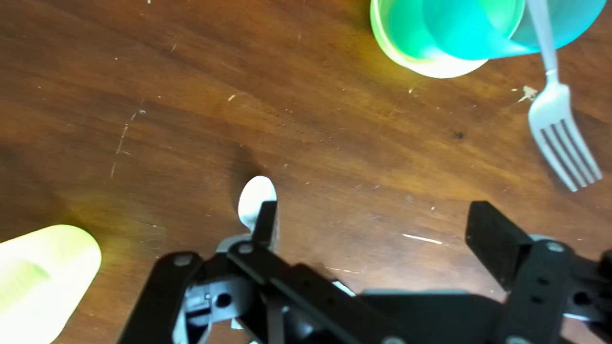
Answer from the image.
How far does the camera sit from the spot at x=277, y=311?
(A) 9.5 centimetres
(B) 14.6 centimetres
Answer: (A)
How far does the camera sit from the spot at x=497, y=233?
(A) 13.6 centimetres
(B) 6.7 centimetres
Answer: (A)
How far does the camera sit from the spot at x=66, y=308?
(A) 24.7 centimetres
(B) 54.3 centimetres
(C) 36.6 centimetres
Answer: (A)
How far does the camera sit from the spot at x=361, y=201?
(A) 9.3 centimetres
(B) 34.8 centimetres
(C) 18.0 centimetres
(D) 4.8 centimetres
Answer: (B)
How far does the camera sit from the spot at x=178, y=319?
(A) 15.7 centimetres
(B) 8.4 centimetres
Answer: (B)
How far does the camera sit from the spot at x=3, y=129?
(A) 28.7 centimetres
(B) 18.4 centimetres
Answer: (A)
